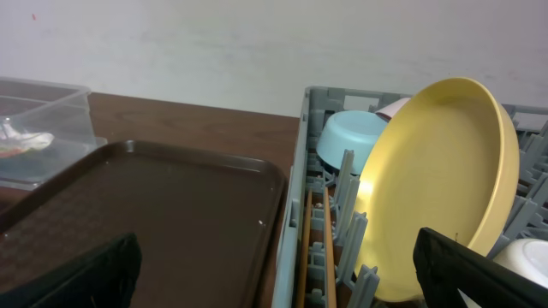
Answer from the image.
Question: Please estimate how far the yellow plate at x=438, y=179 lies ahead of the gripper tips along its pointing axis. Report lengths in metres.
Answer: ~0.120 m

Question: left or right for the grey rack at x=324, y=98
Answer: right

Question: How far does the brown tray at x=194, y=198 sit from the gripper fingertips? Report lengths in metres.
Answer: ~0.290 m

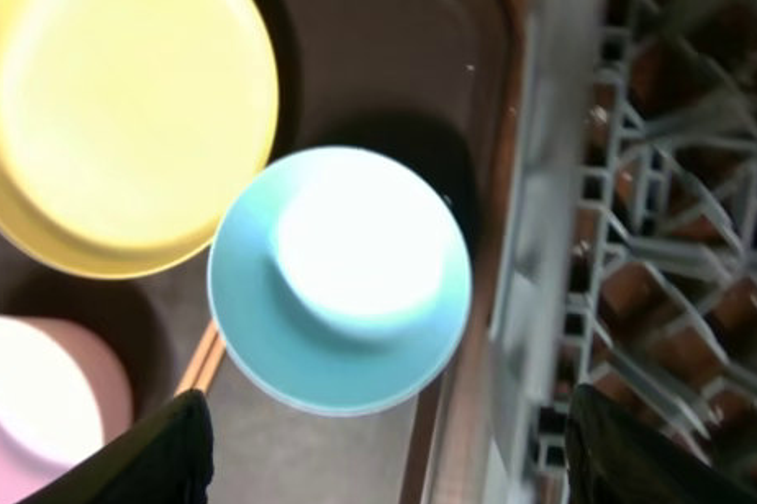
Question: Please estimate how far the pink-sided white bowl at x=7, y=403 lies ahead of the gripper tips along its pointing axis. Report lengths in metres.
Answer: ~0.159 m

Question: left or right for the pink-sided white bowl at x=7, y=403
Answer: left

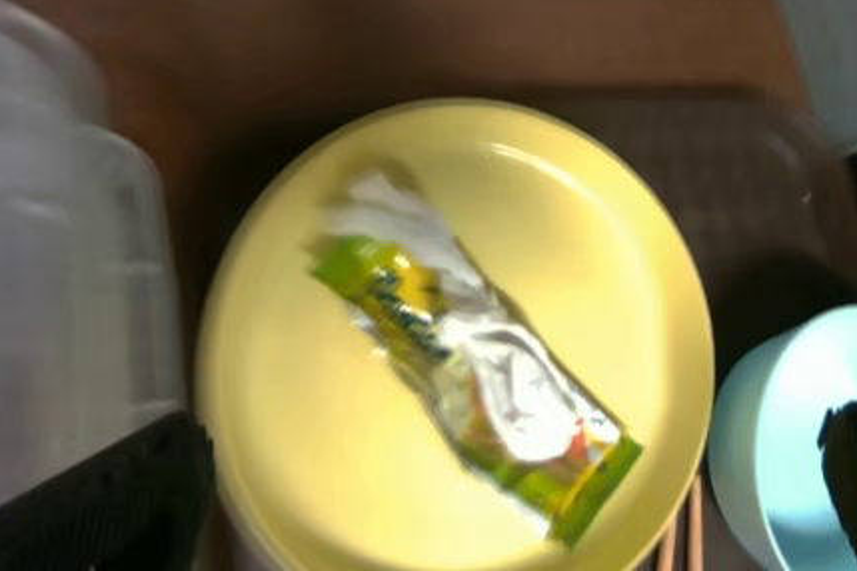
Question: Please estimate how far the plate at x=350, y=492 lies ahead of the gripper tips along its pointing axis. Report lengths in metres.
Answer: ~0.083 m

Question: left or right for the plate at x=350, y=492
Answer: left

